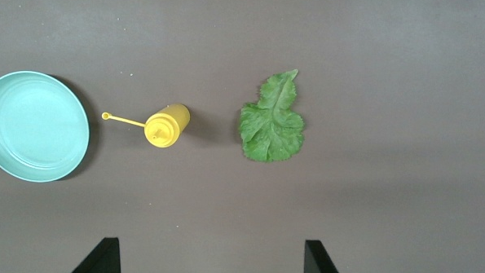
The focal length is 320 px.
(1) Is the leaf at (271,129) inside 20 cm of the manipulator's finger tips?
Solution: No.
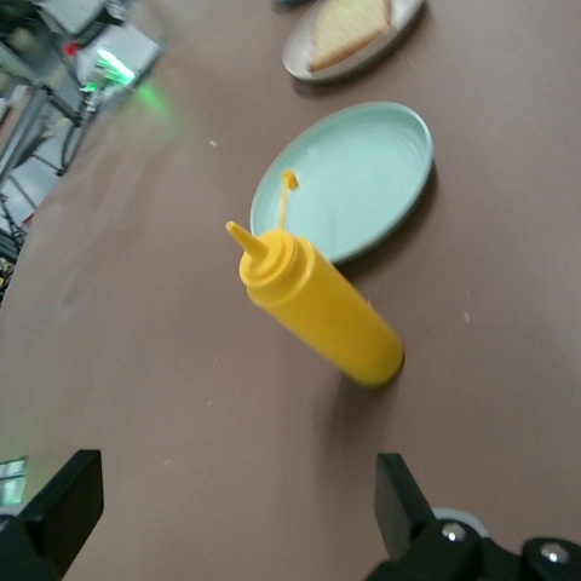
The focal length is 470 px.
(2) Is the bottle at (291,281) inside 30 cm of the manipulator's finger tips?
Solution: Yes.
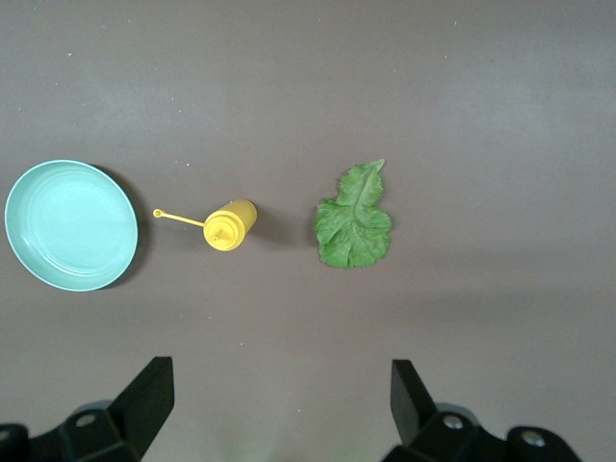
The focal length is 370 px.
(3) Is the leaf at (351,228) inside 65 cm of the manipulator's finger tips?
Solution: Yes.
